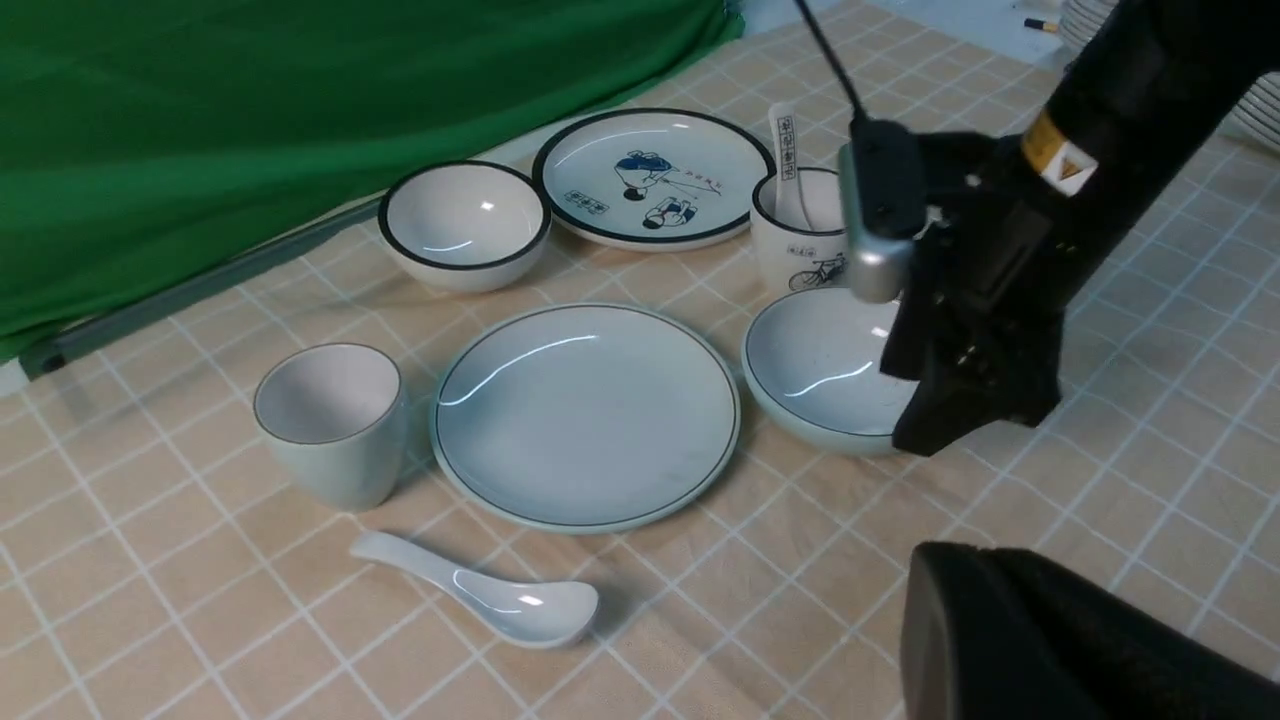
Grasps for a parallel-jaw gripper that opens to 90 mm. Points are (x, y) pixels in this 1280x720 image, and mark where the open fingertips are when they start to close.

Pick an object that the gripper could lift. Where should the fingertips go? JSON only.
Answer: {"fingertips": [[446, 628], [497, 562]]}

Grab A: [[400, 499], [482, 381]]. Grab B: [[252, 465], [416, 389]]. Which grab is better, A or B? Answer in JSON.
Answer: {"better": "B", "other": "slips"}

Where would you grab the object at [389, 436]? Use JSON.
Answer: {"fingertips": [[250, 457], [425, 400]]}

